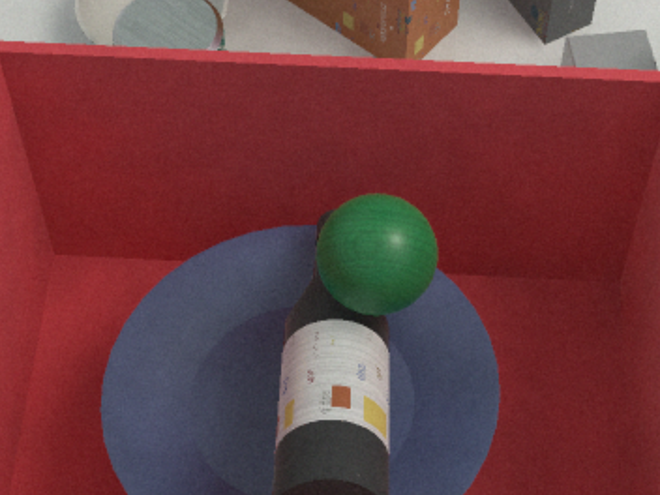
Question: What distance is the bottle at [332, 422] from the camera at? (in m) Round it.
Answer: I'd estimate 0.82 m.

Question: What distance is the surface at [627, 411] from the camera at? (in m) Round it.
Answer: I'd estimate 1.01 m.

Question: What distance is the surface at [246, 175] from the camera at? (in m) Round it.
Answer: I'd estimate 0.99 m.

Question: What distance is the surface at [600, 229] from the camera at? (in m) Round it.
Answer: I'd estimate 1.02 m.

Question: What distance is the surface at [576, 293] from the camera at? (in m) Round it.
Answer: I'd estimate 1.07 m.

